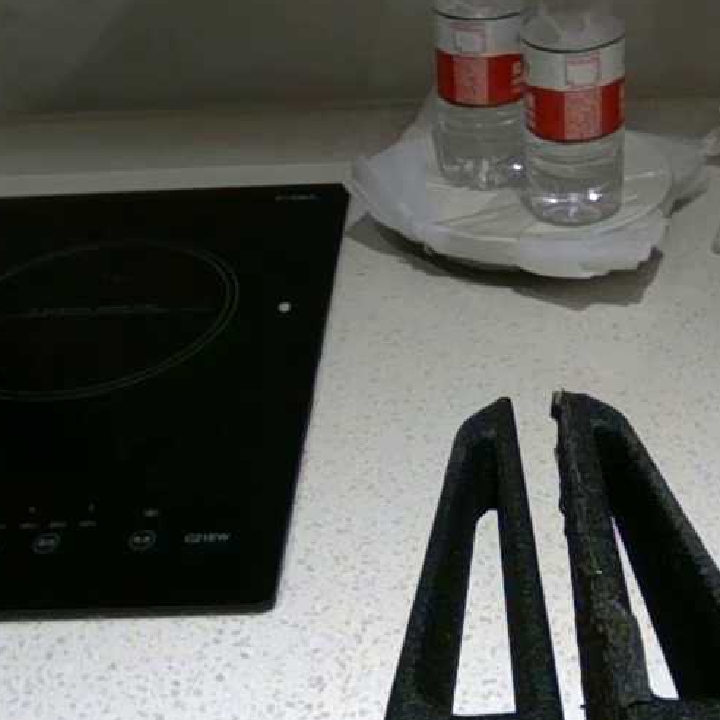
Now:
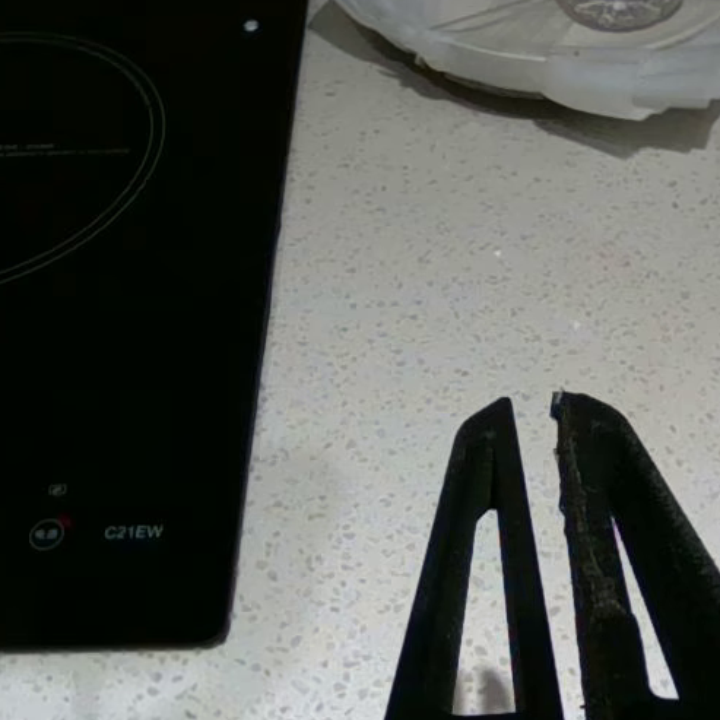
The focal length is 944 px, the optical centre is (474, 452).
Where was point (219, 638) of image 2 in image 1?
[269, 605]
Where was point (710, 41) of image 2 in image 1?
[638, 227]
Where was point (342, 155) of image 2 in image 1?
[368, 311]
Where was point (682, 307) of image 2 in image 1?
[621, 399]
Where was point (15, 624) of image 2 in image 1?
[116, 596]
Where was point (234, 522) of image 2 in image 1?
[282, 532]
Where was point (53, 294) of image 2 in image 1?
[152, 395]
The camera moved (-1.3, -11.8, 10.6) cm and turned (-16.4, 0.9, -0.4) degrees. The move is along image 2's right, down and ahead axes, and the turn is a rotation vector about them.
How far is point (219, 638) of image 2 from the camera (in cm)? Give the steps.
Same point in image 1: (269, 605)
Lens distortion: small
With the camera's turn undone = (269, 605) rotated by (16.4, -0.9, 0.4) degrees = (254, 331)
Shift in y = 331 - 638 = -307 px
Pixels from centre = 331 - 452 = -121 px
Depth = (focal length * move down - pixels from centre * move ahead) / shift = (944 * (-11.8) - (-121) * 10.6) / (-307) = (-11139.2 - (-1282.6)) / (-307) = -9856.6 / (-307) = 32.1 cm
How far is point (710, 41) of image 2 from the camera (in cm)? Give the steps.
Same point in image 1: (638, 227)
Lens distortion: small
With the camera's turn undone = (638, 227) rotated by (16.4, -0.9, 0.4) degrees = (644, -86)
Shift in y = -86 - 41 = -127 px
Pixels from centre = -86 - 452 = -538 px
Depth = (focal length * move down - pixels from centre * move ahead) / shift = (944 * (-11.8) - (-538) * 10.6) / (-127) = (-11139.2 - (-5702.8)) / (-127) = -5436.4 / (-127) = 42.8 cm
